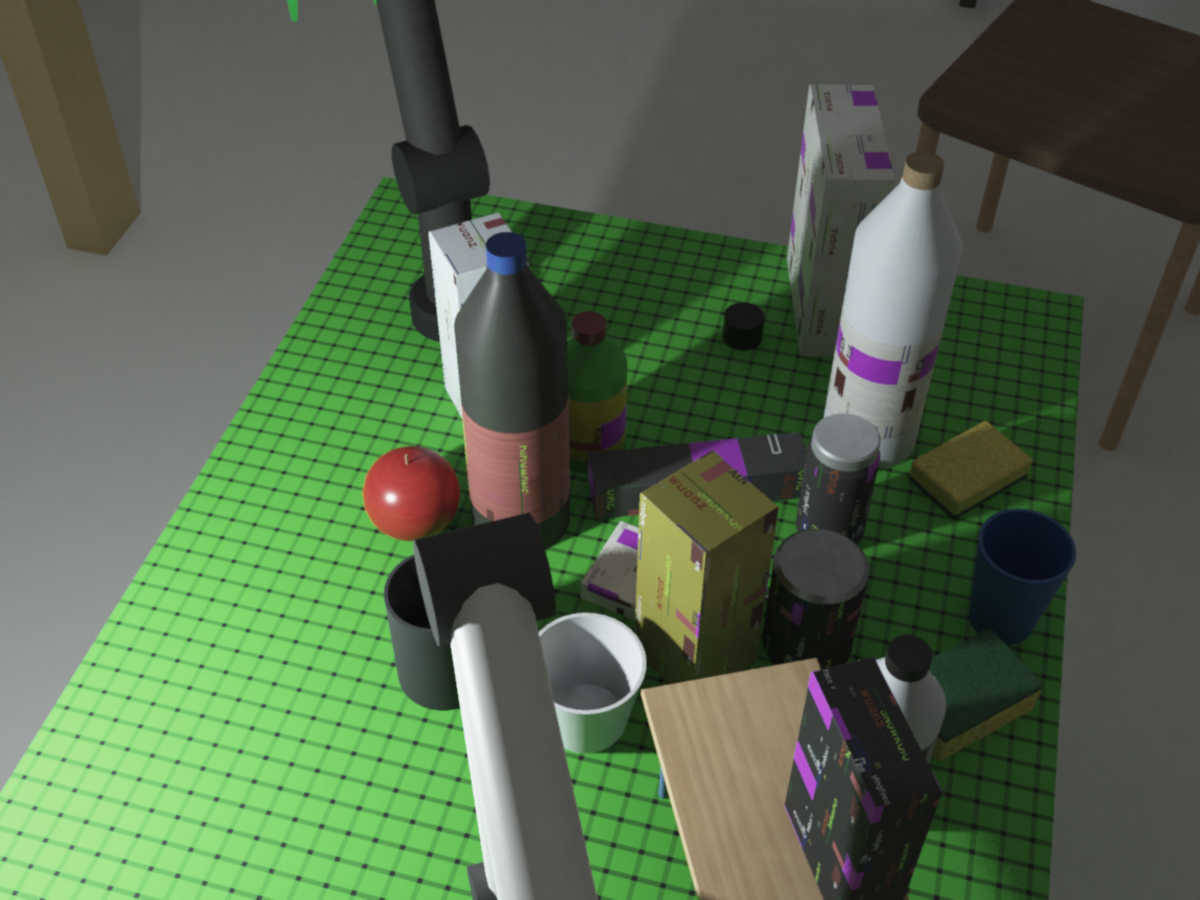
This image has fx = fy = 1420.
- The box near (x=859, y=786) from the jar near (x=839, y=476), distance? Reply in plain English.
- The distance is about 41 cm.
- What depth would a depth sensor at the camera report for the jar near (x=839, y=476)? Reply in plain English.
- 117 cm.
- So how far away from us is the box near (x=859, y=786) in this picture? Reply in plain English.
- The depth is 80 cm.
